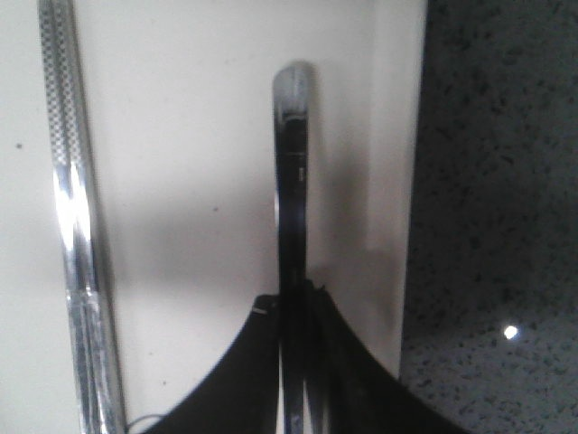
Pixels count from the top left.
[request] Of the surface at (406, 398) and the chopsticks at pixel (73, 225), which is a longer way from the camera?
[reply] chopsticks at pixel (73, 225)
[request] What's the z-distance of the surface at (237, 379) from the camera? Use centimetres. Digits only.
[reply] 7.6
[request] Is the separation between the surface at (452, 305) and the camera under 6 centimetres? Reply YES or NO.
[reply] NO
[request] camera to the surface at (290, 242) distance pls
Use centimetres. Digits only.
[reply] 12.2
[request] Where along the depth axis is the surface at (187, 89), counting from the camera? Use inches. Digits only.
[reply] 4.6
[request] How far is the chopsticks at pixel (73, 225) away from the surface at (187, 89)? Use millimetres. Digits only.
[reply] 50
